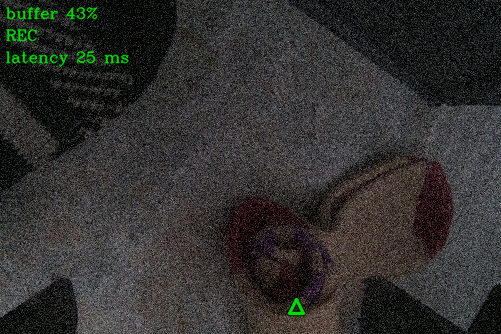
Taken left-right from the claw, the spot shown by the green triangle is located 3.0 centimeters right.
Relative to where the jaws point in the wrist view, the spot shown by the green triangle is 4.0 centimeters down.
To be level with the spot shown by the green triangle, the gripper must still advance 3.4 centimeters.
